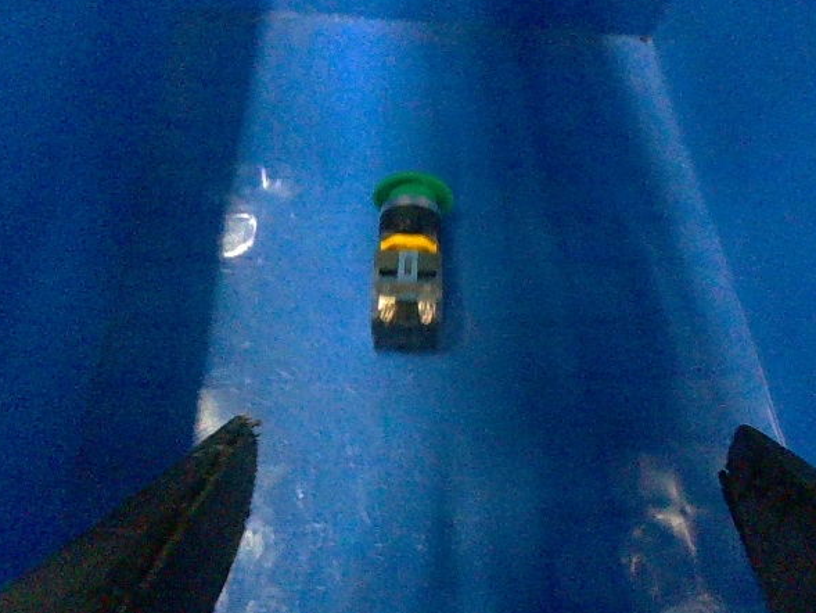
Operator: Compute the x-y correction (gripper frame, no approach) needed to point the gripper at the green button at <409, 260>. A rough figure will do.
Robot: 25 millimetres left, then 33 millimetres down
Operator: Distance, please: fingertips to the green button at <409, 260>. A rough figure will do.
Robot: 152 millimetres
